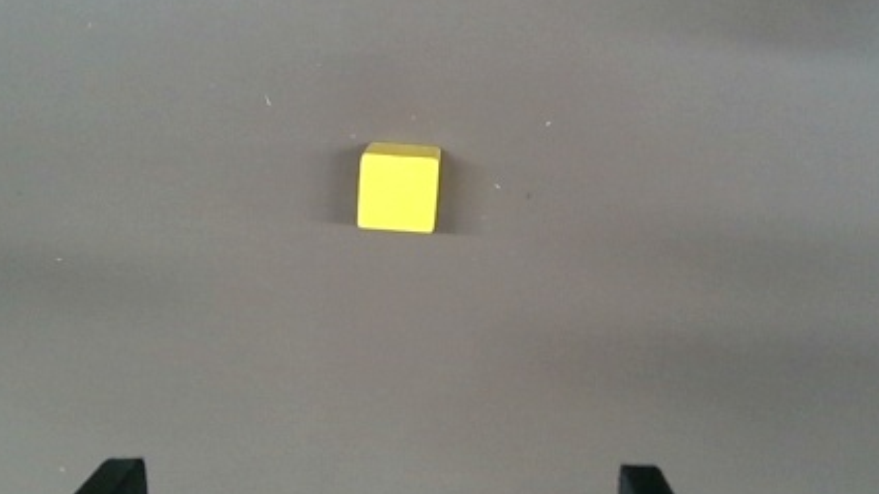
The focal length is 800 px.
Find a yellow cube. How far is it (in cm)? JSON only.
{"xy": [402, 191], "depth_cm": 51.1}
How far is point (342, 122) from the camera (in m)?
0.553
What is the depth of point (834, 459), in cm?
60.1
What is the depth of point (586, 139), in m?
0.551
